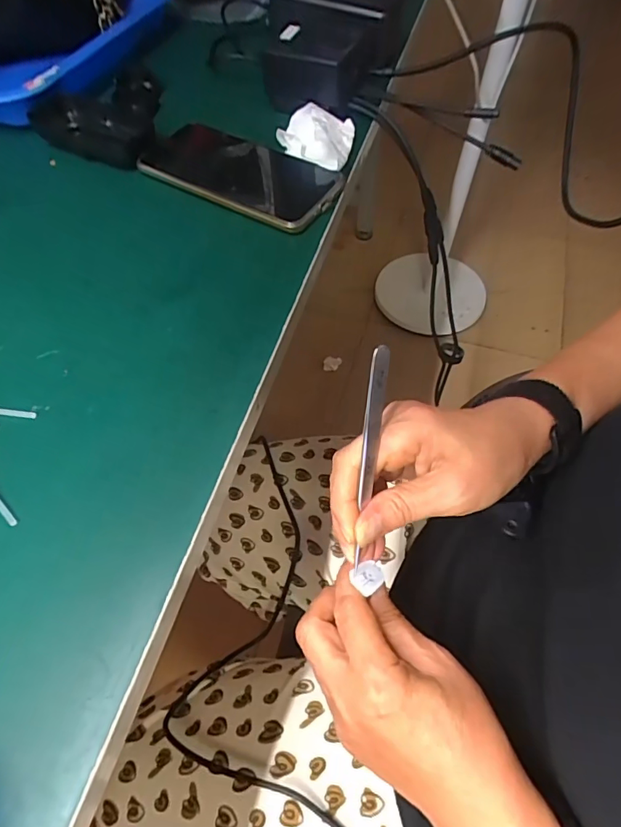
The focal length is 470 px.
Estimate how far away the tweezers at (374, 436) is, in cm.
24.7
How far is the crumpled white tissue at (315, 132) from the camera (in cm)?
38.9
